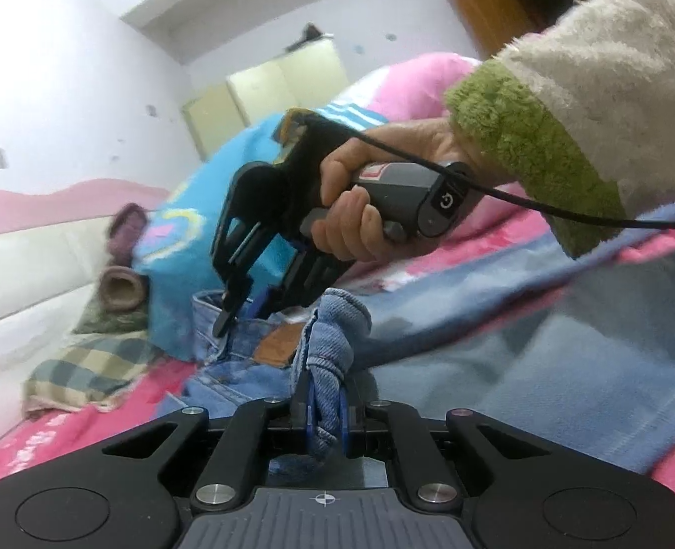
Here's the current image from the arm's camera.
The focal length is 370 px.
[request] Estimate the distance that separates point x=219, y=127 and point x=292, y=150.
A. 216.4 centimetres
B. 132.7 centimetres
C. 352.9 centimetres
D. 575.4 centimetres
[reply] A
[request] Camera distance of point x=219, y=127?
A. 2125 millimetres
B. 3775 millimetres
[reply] A
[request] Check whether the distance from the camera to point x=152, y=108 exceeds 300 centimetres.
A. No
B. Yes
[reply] A
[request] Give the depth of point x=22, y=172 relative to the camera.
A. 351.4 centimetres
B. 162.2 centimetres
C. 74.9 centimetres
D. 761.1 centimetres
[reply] C
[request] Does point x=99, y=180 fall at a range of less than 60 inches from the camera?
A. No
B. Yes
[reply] B
